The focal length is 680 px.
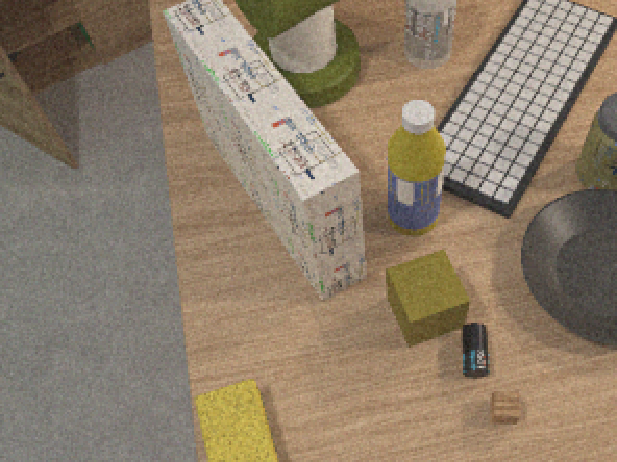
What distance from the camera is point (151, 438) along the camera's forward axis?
4.377 ft

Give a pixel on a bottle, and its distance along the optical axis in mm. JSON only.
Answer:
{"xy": [415, 171], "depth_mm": 658}

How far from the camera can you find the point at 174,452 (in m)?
1.313

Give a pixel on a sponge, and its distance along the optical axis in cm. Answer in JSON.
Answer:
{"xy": [236, 435], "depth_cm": 62.5}

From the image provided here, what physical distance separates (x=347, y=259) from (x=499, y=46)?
39.0 cm

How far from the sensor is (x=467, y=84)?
852 millimetres

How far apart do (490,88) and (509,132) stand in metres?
0.071

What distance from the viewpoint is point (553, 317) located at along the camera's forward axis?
662 mm

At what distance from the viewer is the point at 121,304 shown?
58.96 inches

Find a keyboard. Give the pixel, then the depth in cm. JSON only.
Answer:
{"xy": [520, 98], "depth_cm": 82.8}

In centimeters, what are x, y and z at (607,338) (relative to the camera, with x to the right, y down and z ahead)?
(29.8, 10.7, 64.6)

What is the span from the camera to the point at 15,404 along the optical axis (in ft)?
4.603

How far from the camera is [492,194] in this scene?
0.760 meters

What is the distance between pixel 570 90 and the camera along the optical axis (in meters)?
0.827

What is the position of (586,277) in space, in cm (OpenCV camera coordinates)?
(30.0, 5.0, 70.3)
